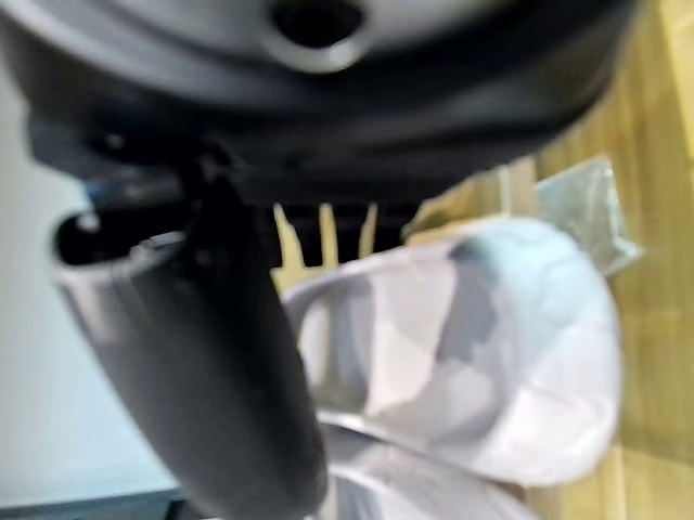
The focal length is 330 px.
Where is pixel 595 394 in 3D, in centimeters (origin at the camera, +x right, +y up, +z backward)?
(7.6, -3.8, -9.9)

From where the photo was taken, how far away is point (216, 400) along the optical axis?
0.236 ft

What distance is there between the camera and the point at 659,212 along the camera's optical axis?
202 mm

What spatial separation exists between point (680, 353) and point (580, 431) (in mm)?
153

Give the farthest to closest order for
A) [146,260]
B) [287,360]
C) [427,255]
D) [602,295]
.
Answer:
[427,255] > [602,295] > [287,360] > [146,260]

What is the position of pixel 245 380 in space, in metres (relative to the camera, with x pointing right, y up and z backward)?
(-0.023, -0.025, -0.074)

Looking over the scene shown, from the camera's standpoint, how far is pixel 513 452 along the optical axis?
0.108 meters

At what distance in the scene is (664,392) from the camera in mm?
197

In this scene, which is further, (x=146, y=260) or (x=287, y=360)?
(x=287, y=360)

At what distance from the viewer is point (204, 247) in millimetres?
61

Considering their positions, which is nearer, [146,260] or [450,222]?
[146,260]

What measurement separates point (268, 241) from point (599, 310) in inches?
4.23

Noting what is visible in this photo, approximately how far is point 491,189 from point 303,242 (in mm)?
83

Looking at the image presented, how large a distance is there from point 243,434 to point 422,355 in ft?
0.283

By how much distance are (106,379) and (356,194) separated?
64 mm

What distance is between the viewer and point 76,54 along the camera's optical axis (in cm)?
4.1

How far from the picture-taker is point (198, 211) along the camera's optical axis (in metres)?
0.062

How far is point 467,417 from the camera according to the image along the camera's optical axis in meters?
0.122

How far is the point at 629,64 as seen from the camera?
219 millimetres

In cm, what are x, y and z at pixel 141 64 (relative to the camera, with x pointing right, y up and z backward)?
(-2.7, 2.7, -4.3)

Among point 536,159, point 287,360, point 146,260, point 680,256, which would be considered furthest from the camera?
point 536,159

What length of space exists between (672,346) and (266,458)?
243 mm

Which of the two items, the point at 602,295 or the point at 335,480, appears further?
the point at 335,480
